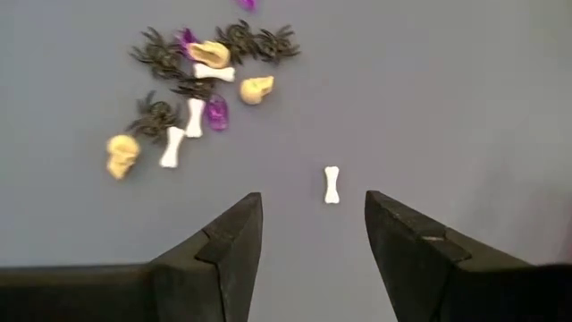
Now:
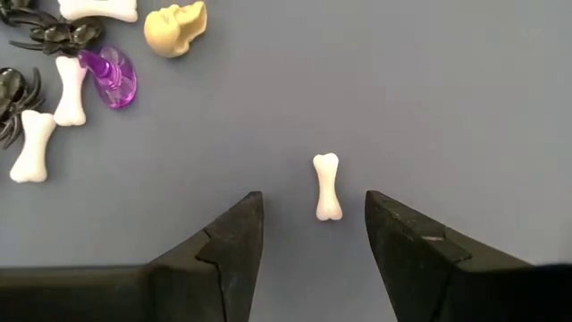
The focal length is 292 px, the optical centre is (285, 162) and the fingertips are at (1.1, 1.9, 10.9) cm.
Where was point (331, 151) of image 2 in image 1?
[335, 165]
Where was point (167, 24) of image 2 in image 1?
[256, 89]
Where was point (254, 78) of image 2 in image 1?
[296, 120]
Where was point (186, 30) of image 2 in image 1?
[264, 92]
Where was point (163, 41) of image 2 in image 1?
[250, 96]
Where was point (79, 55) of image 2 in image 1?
[201, 98]
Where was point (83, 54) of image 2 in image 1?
[203, 98]
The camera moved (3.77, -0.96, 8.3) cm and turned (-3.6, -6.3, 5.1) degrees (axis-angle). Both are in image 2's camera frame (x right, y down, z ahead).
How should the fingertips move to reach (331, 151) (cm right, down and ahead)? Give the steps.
Match in image 1: (335, 165)
Lens distortion: small
Corrected for the turn = (335, 165) rotated by (3.6, 6.3, -5.1) degrees = (368, 140)
Disparity in x = 368 - 331 = 37 px
Pixels from centre = 368 - 285 = 83 px
Depth = (focal length × move right - pixels from centre × move ahead) / disparity = (292 × 3.77 - 83 × 8.3) / 37 = (1100.84 - 688.9) / 37 = 411.94 / 37 = 11.1 cm
Right of the camera = (x - centre x) × depth / focal length = (331 - 285) × 11.1 / 292 = 1.7 cm
Down from the camera = (y - centre y) × depth / focal length = (151 - 162) × 11.1 / 292 = -0.4 cm
From the fingertips = (right, down, depth) - fingertips = (1.7, -0.4, 11.1) - (1.1, 1.9, 10.9) = (0.6, -2.3, 0.2) cm
Between the fingers? no
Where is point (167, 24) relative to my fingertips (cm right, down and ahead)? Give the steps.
Match in image 1: (256, 89)
Lens distortion: small
Corrected for the turn = (256, 89) rotated by (3.6, 6.3, -5.1) degrees = (281, 71)
Disparity in x = 281 - 167 = 114 px
Pixels from centre = 281 - 285 = -4 px
Depth = (focal length × move right - pixels from centre × move ahead) / disparity = (292 × 3.77 - (-4) × 8.3) / 114 = (1100.84 - (-33.2)) / 114 = 1134.04 / 114 = 9.9 cm
Right of the camera = (x - centre x) × depth / focal length = (167 - 285) × 9.9 / 292 = -4.0 cm
Down from the camera = (y - centre y) × depth / focal length = (24 - 162) × 9.9 / 292 = -4.7 cm
From the fingertips = (right, down, depth) - fingertips = (-4.0, -4.7, 9.9) - (1.1, 1.9, 10.9) = (-5.1, -6.6, -1.0) cm
Between the fingers? no
